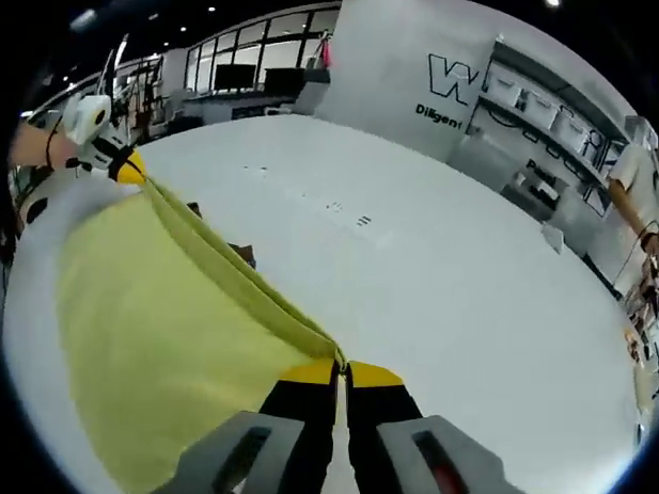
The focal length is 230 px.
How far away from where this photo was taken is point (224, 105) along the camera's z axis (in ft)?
5.53

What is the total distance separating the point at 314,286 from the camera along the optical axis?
19.0 centimetres

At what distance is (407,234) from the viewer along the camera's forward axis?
0.28 meters

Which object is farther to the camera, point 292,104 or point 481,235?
point 292,104

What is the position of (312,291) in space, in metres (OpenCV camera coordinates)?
(-0.014, 0.037, 0.186)

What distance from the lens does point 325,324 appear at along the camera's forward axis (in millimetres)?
164

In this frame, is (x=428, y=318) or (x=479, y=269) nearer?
(x=428, y=318)

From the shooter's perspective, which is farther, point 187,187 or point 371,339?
point 187,187

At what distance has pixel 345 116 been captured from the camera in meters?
2.35

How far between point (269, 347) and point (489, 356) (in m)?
0.19

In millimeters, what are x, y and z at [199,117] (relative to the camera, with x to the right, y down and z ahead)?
(-1473, -1472, 1929)

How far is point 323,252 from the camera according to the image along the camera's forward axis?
22.5 centimetres

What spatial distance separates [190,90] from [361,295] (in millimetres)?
3934

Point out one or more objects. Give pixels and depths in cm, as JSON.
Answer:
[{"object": "garment", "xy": [154, 332], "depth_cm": 11.9}]

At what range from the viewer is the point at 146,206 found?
22.3cm

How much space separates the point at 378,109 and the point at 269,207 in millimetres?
2451

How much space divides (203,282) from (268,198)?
157 mm

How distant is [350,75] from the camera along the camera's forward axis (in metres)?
2.01
